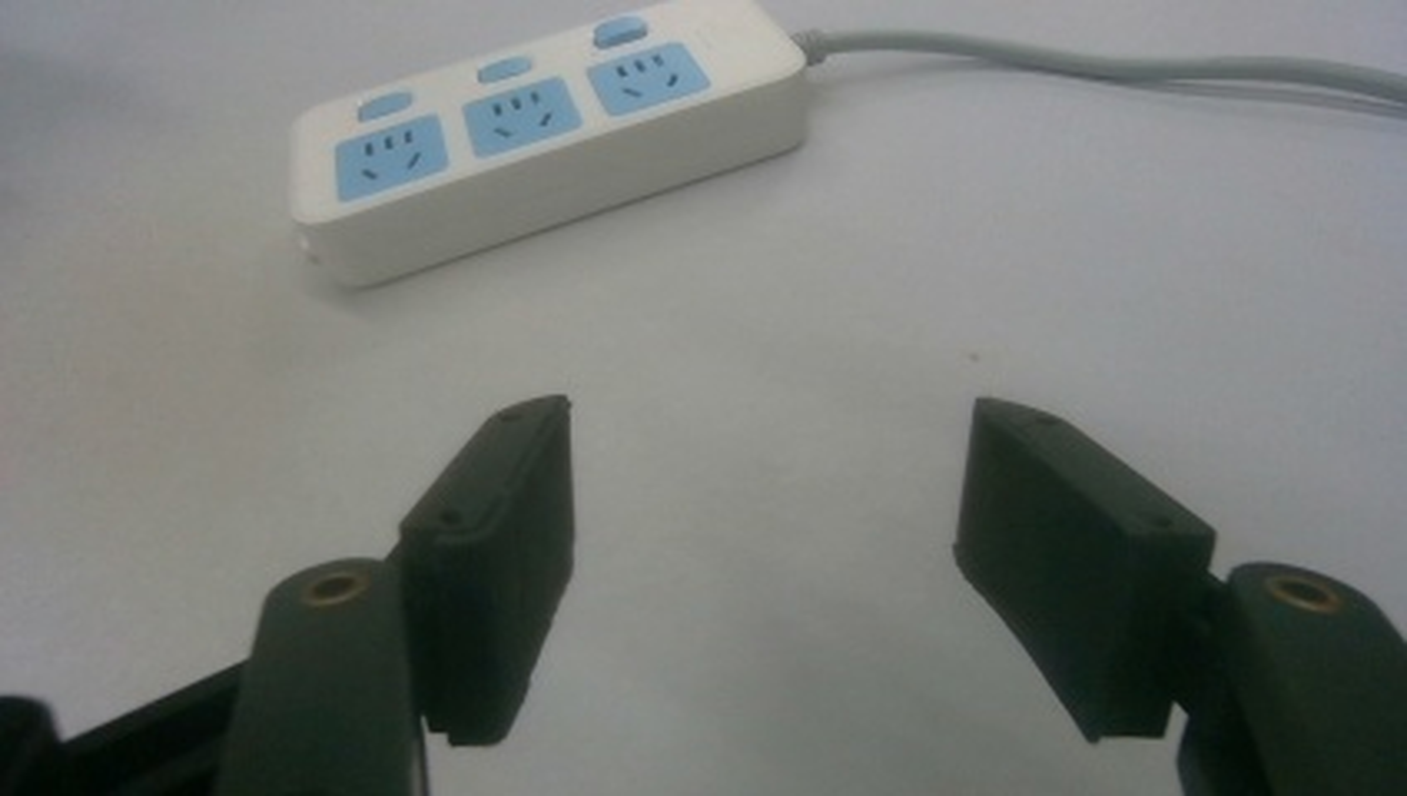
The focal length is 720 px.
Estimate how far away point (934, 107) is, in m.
0.255
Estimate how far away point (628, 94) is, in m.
0.227
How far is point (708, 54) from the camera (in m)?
0.237
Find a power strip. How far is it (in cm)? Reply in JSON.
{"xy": [519, 140], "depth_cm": 21.8}
